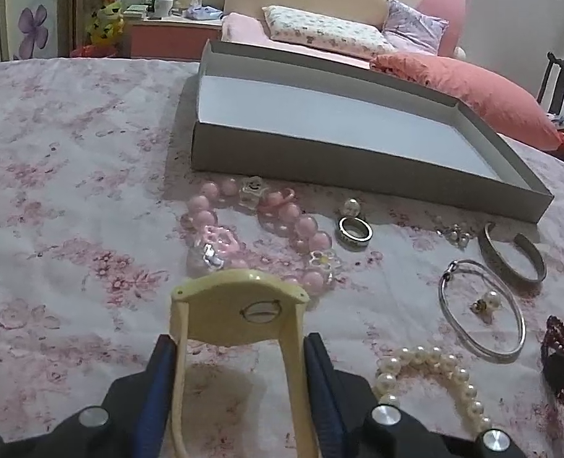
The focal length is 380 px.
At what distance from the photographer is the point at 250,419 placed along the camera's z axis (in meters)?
0.130

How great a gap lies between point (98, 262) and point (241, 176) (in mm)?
110

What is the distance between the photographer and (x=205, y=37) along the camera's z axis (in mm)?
1681

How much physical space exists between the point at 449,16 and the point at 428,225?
2.393 meters

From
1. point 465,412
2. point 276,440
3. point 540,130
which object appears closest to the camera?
point 276,440

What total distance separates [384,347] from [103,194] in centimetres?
17.2

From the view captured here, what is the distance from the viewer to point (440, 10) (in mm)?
1943

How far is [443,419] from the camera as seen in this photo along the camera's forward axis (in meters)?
0.147

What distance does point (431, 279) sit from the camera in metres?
0.214

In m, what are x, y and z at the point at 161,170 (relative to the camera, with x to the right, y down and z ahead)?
(-0.075, -0.038, 0.230)

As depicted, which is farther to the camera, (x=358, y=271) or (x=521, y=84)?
(x=521, y=84)

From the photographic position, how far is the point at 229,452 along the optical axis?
0.119 meters

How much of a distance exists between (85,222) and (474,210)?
287 mm

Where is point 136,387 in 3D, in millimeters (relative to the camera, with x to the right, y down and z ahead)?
(-33, 37, 79)

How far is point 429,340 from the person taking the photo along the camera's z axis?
0.590 ft

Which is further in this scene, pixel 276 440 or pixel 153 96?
pixel 153 96

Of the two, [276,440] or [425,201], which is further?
[425,201]

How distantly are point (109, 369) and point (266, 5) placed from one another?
7.061 ft

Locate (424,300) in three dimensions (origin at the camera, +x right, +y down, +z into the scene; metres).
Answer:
(0.081, 0.039, 0.200)

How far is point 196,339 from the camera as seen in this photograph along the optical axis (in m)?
0.129

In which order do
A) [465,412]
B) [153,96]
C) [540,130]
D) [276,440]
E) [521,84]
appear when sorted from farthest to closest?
[521,84] > [540,130] > [153,96] > [465,412] > [276,440]

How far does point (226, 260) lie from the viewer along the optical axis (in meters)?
0.180

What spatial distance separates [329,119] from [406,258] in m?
0.173
